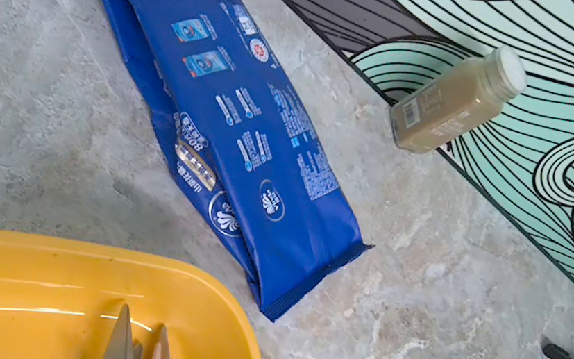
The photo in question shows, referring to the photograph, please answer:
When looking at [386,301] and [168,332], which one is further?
[386,301]

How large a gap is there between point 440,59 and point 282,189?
25.6cm

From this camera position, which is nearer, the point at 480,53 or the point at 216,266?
the point at 216,266

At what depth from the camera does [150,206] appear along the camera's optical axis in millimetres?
284

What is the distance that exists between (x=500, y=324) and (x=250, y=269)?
32.0cm

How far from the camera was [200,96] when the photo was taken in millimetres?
287

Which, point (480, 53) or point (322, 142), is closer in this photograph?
point (322, 142)

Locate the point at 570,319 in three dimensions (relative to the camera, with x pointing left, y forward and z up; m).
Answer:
(-0.345, 0.597, -0.165)

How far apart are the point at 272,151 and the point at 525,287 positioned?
38.5cm

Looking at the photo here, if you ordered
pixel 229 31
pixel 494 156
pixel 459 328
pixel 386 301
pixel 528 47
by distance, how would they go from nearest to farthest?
pixel 229 31, pixel 386 301, pixel 459 328, pixel 528 47, pixel 494 156

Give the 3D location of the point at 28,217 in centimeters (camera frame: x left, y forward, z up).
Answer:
(13.9, 23.6, -1.9)

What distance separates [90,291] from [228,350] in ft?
0.252

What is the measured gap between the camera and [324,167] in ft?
1.142

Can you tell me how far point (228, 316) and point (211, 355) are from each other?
1.22 inches

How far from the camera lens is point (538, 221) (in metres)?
0.627

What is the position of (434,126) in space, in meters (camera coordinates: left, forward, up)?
(-0.128, 0.448, 0.040)

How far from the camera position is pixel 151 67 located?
0.308 m

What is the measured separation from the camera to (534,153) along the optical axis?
55.7cm

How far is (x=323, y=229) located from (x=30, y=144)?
0.646 feet

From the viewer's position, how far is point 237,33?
33.5cm

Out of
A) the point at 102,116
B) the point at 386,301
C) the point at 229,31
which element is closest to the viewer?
the point at 102,116

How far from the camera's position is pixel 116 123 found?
0.950 feet

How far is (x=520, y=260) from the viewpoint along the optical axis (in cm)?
56.1
